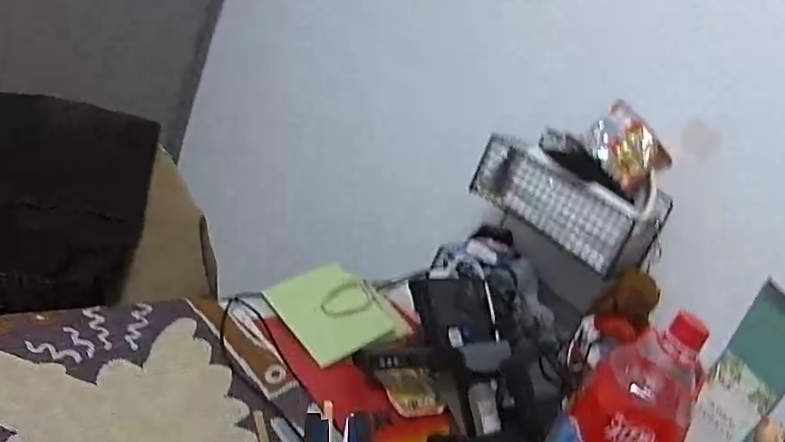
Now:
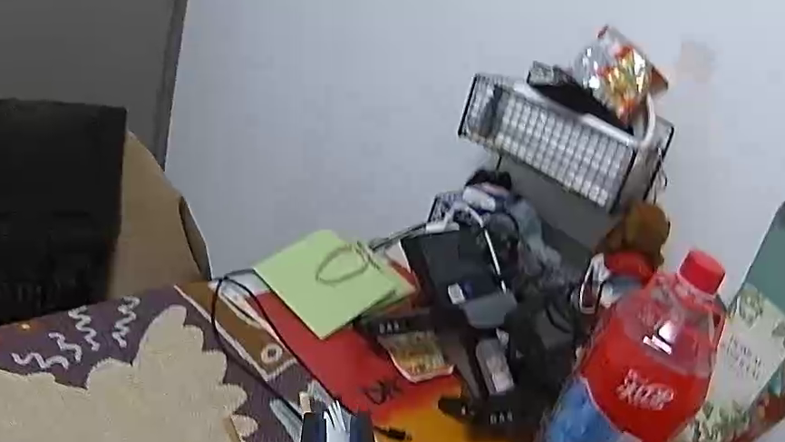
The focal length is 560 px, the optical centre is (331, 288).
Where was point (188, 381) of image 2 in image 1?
[194, 390]
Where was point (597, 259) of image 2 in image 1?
[588, 320]
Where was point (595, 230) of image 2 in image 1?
[588, 294]
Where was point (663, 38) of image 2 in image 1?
[671, 116]
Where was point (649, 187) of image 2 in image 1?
[643, 257]
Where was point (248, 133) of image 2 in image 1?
[260, 165]
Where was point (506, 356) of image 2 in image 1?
[495, 401]
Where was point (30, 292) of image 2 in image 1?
[46, 286]
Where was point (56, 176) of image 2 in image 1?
[87, 178]
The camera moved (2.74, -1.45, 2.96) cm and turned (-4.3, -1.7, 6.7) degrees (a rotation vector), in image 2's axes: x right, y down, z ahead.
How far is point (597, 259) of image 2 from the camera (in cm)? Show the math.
In image 1: (588, 320)
Lens distortion: too large to triangulate
Depth by eye: about 68.1 cm
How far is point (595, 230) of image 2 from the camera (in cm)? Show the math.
In image 1: (588, 294)
Lens distortion: too large to triangulate
Depth by eye: about 76.2 cm
